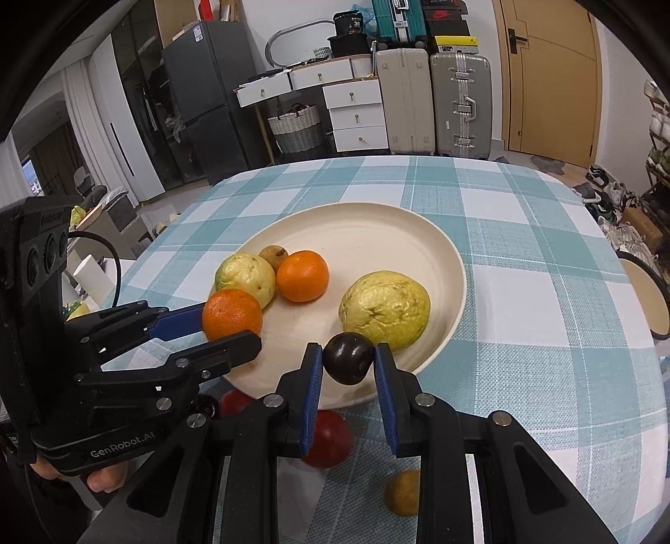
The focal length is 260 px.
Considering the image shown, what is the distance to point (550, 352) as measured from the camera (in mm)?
130

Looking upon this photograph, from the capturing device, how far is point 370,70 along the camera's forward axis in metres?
1.19

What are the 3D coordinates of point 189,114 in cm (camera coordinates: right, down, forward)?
(-143.4, -158.8, 159.5)

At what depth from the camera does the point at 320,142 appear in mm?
1699

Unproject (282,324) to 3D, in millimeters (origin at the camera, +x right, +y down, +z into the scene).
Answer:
(-48, 26, 186)

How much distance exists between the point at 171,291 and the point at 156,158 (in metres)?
3.37

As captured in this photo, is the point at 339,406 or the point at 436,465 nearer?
the point at 436,465

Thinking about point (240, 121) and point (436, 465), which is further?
point (240, 121)

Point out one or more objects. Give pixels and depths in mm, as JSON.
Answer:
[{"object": "dark plum", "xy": [348, 358], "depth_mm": 111}]

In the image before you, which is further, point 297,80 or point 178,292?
point 297,80

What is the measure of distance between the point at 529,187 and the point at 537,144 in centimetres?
228.1

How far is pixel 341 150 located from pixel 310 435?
188.1 cm

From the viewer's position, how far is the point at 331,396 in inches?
5.34

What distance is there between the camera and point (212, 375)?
11.0 centimetres

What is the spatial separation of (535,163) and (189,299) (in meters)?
2.38

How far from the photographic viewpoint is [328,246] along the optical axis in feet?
0.78

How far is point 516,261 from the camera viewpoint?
191 millimetres

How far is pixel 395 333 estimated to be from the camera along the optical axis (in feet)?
0.42
